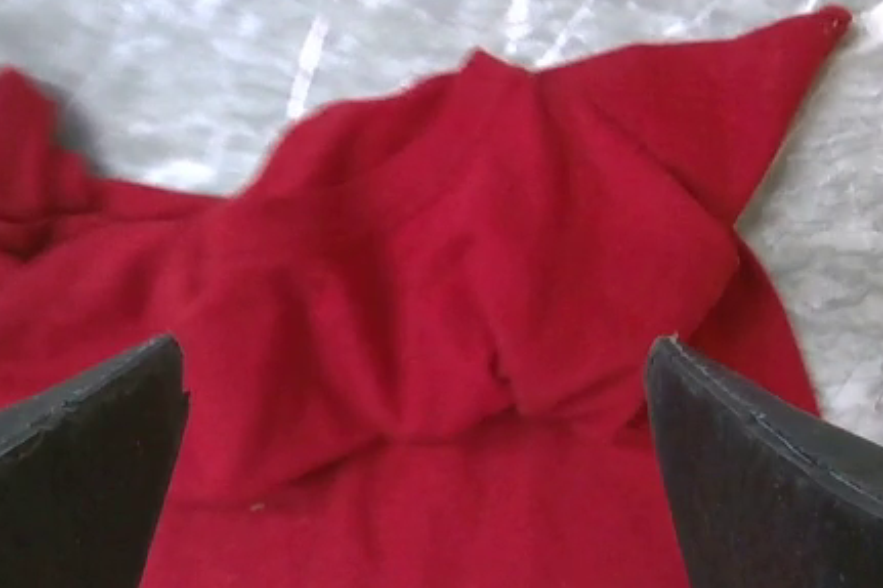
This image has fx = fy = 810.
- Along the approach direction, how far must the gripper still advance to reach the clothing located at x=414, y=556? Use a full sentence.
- The forward distance from the fingertips along the gripper's pointing direction to the clothing located at x=414, y=556 is 31 millimetres.
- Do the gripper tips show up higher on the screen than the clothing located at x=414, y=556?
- Yes.
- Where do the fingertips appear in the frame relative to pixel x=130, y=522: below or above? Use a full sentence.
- In the frame, the fingertips are above pixel x=130, y=522.
